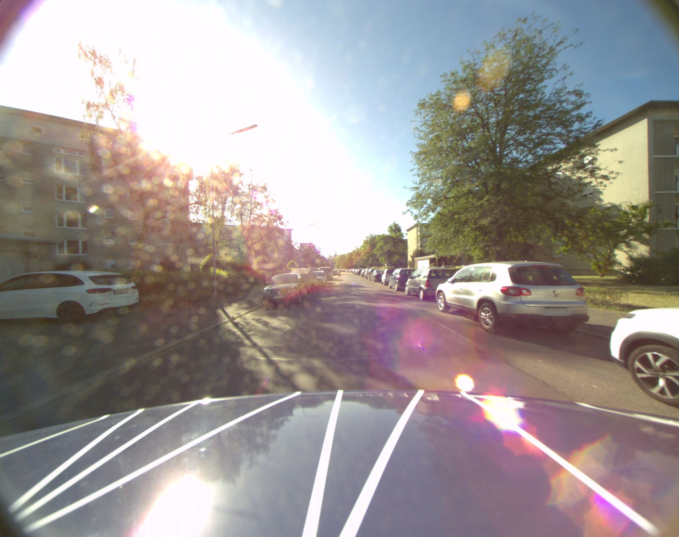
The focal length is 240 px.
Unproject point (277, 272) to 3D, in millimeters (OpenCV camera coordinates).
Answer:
(-6399, 151, 24169)

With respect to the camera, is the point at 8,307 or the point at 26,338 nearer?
the point at 26,338

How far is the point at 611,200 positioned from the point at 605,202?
51 centimetres

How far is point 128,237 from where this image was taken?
25655mm

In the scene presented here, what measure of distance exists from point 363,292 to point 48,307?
13.3 meters

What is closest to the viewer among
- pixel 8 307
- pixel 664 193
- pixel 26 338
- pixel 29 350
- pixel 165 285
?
pixel 29 350

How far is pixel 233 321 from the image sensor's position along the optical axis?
8119 millimetres

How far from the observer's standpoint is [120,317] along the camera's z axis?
8.35 m

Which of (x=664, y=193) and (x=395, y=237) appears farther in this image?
(x=395, y=237)

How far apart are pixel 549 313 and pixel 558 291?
1.66 ft

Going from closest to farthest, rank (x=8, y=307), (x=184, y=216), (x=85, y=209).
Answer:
(x=8, y=307), (x=184, y=216), (x=85, y=209)

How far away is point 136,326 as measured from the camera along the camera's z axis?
7.19m

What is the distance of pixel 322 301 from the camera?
12469 millimetres

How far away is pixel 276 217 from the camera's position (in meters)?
37.1

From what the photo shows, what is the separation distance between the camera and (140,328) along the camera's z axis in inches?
273

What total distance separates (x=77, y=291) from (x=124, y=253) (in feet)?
79.3

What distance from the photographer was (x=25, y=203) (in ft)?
72.2

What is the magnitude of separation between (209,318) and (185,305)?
247 cm

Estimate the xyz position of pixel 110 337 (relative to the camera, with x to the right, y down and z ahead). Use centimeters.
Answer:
(-593, 170, 615)

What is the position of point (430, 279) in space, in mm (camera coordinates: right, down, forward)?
(4081, 394, 10838)

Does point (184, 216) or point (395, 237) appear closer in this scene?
point (184, 216)

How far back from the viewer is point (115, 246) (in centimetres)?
2506

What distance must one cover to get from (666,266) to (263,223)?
117ft
